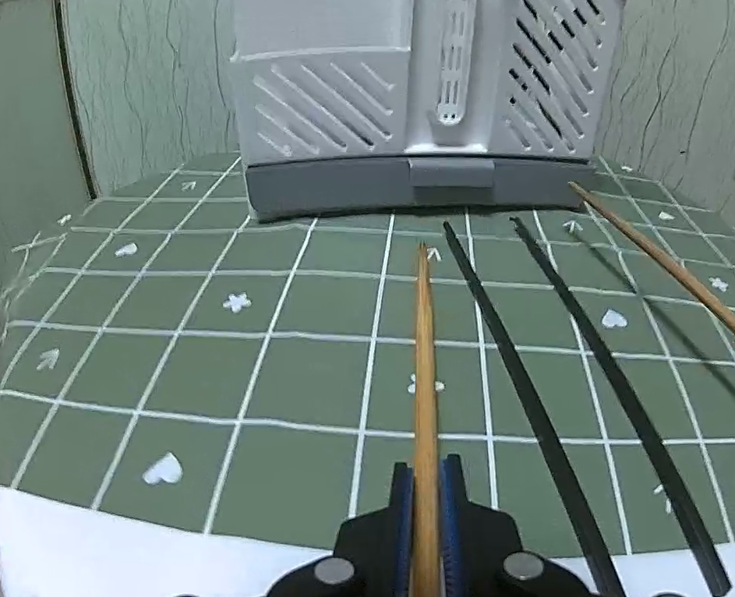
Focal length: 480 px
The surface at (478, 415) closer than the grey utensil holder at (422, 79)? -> yes
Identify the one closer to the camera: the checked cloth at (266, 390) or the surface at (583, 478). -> the surface at (583, 478)
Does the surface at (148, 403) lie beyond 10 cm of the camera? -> yes
